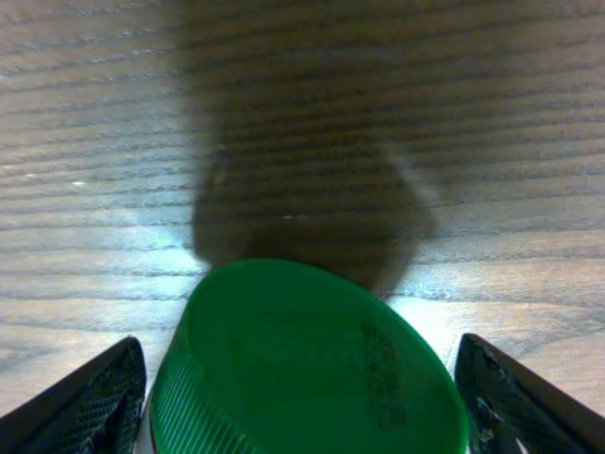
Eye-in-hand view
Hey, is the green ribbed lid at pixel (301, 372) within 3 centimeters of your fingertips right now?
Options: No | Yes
Yes
